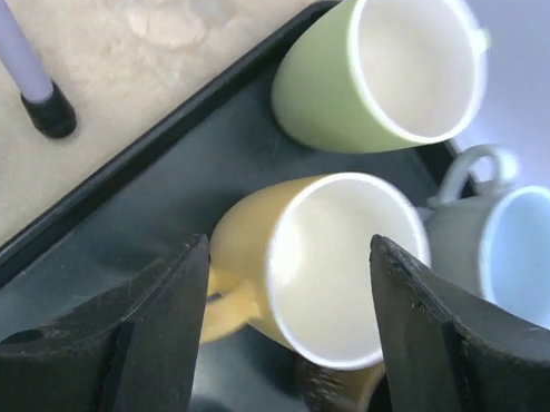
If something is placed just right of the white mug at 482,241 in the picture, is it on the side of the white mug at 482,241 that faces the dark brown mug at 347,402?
no
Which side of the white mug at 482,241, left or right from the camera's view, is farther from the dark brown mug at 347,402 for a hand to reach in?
right
